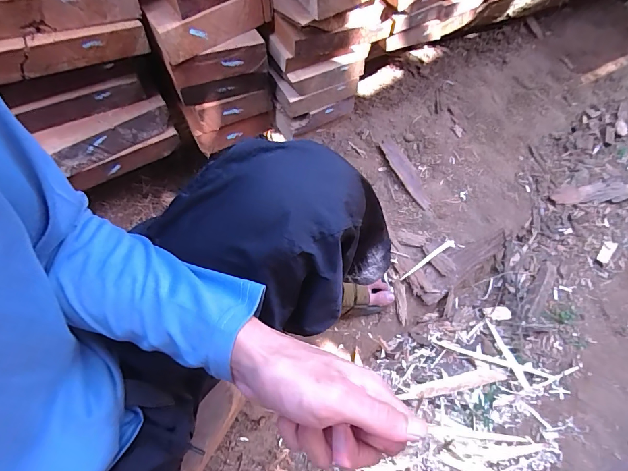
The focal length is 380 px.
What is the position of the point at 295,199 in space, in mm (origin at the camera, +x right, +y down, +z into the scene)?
(-14, -27, 281)

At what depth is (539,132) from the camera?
104.2 cm

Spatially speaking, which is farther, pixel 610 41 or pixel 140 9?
pixel 610 41

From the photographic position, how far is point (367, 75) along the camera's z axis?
99.1 centimetres

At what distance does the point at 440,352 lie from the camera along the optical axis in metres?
0.799

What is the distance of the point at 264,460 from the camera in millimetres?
702

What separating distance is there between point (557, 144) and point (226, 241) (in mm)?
1083

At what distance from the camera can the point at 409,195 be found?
868 millimetres

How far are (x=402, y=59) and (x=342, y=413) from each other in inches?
39.01

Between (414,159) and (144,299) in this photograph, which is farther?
(414,159)

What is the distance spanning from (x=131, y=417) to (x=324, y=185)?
32.4cm

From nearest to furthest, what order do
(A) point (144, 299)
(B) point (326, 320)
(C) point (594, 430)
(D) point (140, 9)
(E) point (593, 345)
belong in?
(A) point (144, 299) → (B) point (326, 320) → (D) point (140, 9) → (C) point (594, 430) → (E) point (593, 345)

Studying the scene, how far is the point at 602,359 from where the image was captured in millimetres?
786

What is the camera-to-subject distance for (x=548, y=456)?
68.5 centimetres

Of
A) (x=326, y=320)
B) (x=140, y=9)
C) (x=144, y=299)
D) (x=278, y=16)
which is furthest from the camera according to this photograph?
(x=278, y=16)

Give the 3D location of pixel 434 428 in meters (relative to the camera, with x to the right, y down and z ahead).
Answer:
(0.236, 0.379, 0.737)

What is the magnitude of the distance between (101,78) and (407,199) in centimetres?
63.2

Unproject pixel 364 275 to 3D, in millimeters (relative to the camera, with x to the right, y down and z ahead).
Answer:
(74, 59, 548)

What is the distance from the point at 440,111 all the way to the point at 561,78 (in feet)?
1.401

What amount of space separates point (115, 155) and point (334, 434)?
47.9cm

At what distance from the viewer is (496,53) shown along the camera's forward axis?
1.062 m

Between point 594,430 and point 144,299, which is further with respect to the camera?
point 594,430

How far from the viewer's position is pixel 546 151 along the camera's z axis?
1.031 meters
